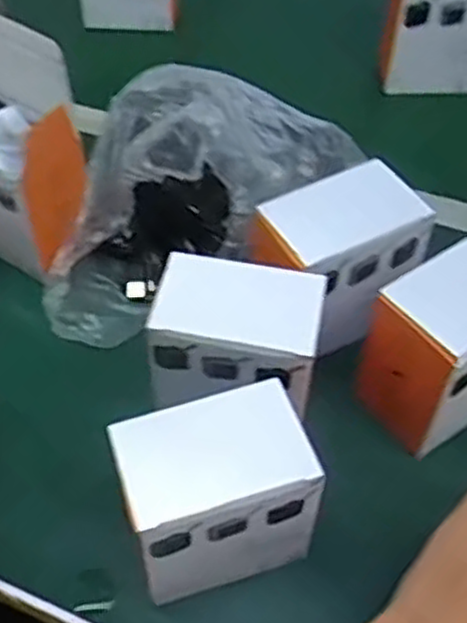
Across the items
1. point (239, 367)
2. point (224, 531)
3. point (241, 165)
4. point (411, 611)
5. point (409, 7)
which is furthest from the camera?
point (409, 7)

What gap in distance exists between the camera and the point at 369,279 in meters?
0.51

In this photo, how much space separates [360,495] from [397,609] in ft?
0.45

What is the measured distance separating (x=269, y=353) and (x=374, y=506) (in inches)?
5.14

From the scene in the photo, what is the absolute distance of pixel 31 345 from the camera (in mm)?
571

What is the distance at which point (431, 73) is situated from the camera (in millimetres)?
765

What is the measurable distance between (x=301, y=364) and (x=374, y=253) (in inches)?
4.12

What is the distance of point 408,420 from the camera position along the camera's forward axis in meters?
0.52

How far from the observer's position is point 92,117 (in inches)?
26.97

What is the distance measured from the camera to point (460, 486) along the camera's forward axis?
1.663ft

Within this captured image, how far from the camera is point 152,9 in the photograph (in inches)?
31.67

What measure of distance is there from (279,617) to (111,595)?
100 mm

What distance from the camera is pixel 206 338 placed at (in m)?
0.44

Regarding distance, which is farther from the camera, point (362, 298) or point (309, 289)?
point (362, 298)

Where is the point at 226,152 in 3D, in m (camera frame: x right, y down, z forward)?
(-0.005, -0.102, 0.499)

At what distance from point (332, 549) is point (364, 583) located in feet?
0.08

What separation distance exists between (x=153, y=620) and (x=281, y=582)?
79 mm

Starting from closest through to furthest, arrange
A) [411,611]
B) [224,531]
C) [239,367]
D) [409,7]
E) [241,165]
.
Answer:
1. [411,611]
2. [224,531]
3. [239,367]
4. [241,165]
5. [409,7]

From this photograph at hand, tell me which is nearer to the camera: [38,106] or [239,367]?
[239,367]

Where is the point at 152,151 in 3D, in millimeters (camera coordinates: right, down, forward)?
(-56, -110, 531)

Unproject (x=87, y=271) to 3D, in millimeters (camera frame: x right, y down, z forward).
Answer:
(-116, -32, 610)

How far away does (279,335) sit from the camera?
448 millimetres

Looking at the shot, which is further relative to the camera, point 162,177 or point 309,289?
point 162,177
